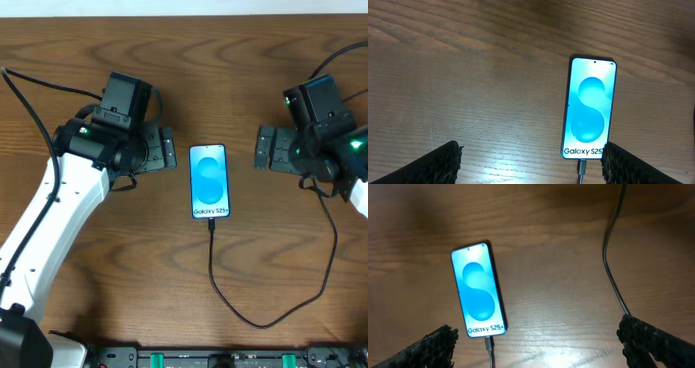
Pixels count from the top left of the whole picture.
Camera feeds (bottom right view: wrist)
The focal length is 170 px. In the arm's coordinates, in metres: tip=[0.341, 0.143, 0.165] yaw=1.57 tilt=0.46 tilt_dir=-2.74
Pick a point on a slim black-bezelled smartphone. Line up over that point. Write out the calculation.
Slim black-bezelled smartphone: at (478, 289)
Spot straight below the gripper: (551, 296)
Gap right in the image ≈ -0.124 m
Gap up in the image ≈ 0.009 m
Image right, in the arm's axes = (cos(yaw), sin(yaw)) = (cos(1.57), sin(1.57)) = (0.001, 1.000)
Image up, in the arm's axes = (-sin(yaw), cos(yaw)) = (-1.000, 0.001)
Move = gap right × image right + gap up × image up = -0.124 × (0.001, 1.000) + 0.009 × (-1.000, 0.001) = (-0.009, -0.124) m
New position = tip + move = (0.341, 0.143) + (-0.009, -0.124) = (0.332, 0.019) m
Distance to move = √((-0.009)² + (-0.124)²) = 0.124 m
Lined up before moving (within 0.02 m)? 0.124 ≥ 0.02, so no
